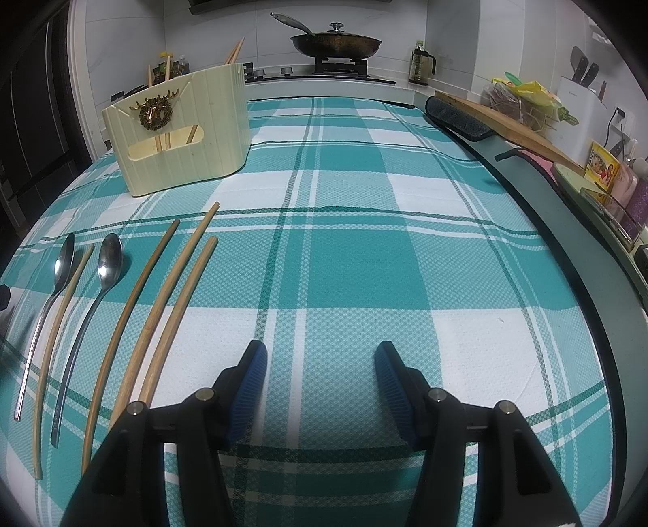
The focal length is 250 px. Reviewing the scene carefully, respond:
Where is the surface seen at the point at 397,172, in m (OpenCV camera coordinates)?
(0.086, -0.120, 0.250)

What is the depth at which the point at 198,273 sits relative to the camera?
0.156 meters

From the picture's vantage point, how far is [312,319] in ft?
0.450

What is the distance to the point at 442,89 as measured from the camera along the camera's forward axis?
67.5 centimetres

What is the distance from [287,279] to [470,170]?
12.19 inches

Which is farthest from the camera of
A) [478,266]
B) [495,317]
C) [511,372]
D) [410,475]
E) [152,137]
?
[152,137]

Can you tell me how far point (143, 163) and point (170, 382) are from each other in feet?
0.794

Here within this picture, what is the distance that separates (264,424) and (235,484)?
3.5cm

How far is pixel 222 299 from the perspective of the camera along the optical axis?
14.5 centimetres

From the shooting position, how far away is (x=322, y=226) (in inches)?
7.42

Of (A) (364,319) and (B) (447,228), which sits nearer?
(A) (364,319)

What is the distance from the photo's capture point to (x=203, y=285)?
0.496 feet

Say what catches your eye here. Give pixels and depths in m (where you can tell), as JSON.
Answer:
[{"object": "tablecloth", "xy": [364, 251], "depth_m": 0.170}, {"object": "cutting board", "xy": [507, 121]}, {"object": "lidded pan", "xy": [336, 43]}]

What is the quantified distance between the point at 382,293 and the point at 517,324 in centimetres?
10.2

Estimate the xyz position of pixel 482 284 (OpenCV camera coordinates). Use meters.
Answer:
(0.117, 0.003, 0.151)

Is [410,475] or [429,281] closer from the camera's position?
[410,475]

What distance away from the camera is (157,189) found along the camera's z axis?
0.776ft

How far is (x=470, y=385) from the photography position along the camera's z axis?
108 millimetres
